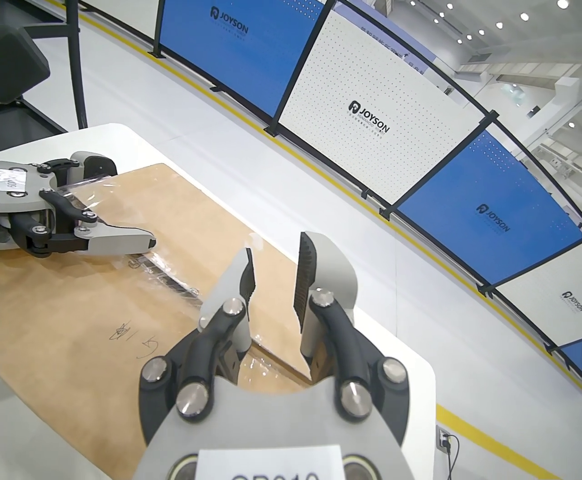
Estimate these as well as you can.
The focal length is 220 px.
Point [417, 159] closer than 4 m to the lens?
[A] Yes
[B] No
[A]

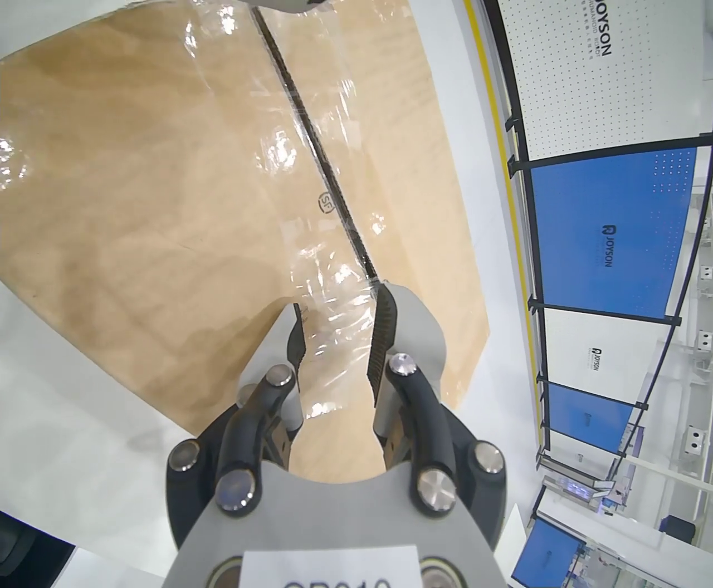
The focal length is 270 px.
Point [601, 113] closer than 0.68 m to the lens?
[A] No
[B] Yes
[A]

